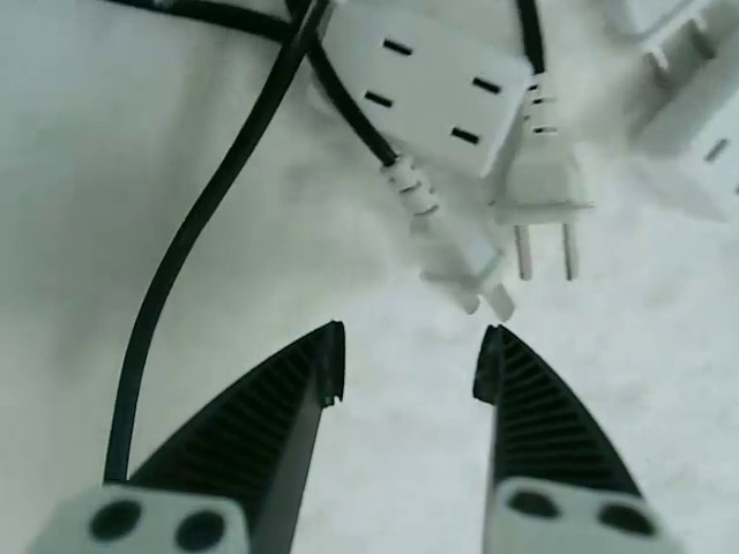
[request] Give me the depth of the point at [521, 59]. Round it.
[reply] 12 cm.
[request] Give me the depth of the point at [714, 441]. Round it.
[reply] 17 cm.
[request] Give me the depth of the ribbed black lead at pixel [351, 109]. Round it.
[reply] 12 cm.
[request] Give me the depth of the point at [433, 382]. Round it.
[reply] 16 cm.
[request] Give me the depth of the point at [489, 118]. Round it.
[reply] 12 cm.
